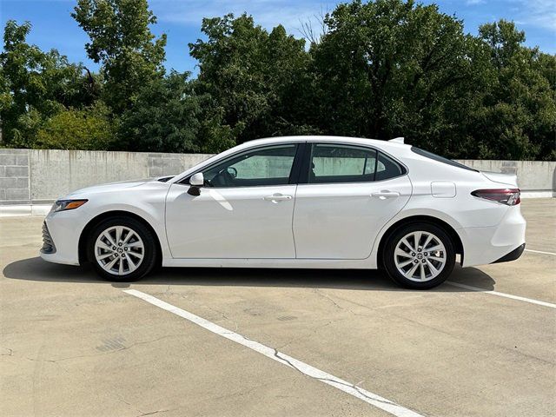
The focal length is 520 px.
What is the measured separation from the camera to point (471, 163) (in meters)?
20.4

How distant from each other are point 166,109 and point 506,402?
19543mm

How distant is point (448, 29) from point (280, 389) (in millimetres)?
31868

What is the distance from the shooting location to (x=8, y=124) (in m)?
33.2

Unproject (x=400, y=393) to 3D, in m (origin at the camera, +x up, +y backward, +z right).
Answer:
(-1.14, -3.23, 0.75)

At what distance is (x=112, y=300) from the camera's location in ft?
16.7

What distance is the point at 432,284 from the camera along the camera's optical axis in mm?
5535

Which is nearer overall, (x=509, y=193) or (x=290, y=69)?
(x=509, y=193)

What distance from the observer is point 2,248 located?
7.88 meters

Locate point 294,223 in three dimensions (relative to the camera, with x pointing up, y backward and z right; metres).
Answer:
(-0.16, -5.52, 0.18)

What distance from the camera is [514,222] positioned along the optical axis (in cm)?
553

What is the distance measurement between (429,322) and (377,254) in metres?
1.18

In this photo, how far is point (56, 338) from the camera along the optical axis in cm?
406

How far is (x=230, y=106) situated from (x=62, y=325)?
27.0 metres

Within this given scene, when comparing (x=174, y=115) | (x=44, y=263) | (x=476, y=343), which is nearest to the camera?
(x=476, y=343)

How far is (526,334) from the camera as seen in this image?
430 cm

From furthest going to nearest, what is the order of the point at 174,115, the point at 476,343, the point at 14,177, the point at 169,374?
the point at 174,115
the point at 14,177
the point at 476,343
the point at 169,374

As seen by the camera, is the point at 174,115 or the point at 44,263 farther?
the point at 174,115

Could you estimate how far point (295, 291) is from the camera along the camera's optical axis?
18.0 ft

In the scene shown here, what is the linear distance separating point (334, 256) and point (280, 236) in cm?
61

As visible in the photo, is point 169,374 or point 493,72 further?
point 493,72

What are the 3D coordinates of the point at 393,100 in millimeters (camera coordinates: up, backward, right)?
(6495, -31453, 6965)

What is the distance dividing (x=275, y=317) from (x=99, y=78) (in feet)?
136
